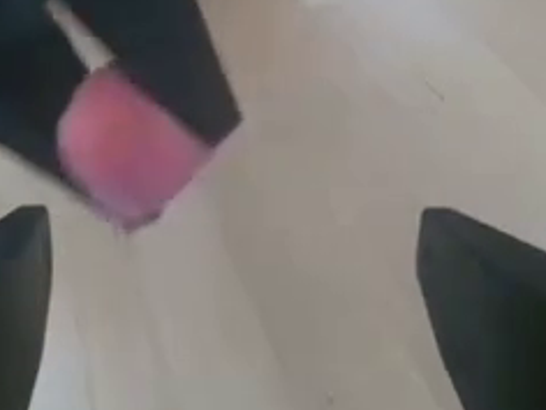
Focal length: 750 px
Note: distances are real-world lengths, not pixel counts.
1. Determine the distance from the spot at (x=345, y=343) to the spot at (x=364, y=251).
3.7 centimetres.
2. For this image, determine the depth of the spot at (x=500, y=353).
9.5 centimetres.
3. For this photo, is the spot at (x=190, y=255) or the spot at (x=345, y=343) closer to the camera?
The spot at (x=345, y=343).
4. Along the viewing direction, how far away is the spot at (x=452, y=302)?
10.7 centimetres.
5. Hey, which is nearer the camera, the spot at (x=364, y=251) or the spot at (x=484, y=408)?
The spot at (x=484, y=408).
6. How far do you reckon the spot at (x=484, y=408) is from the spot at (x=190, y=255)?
25.9 centimetres.
